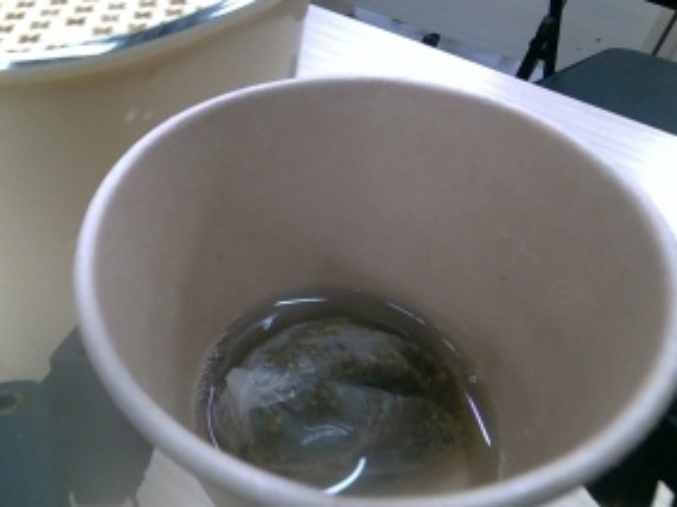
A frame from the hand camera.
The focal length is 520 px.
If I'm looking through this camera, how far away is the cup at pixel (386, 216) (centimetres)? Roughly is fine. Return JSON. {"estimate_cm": 12}
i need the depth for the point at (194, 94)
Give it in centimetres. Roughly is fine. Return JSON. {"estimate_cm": 12}
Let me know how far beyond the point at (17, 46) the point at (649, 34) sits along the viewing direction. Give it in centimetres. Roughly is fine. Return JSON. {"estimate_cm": 115}
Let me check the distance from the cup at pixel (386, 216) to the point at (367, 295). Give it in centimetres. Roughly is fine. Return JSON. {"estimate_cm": 3}
